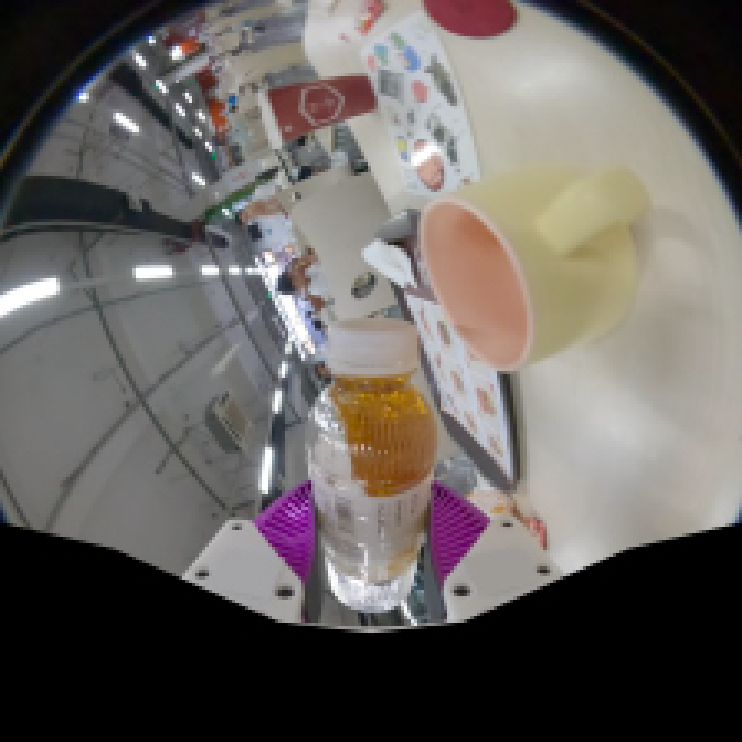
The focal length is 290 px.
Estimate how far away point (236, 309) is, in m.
6.987
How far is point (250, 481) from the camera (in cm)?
473.7
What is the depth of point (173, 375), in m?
4.047
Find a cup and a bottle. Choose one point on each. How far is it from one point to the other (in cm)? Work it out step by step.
Cup: at (528, 266), depth ≈ 7.7 cm
Bottle: at (372, 438), depth ≈ 9.6 cm
Difference across the image ≈ 7.4 cm
Depth difference = 9.6 − 7.7 = 1.9 cm
Total distance = √(difference across the image² + depth difference²) = √(7.4² + 1.9²) = 7.6 cm
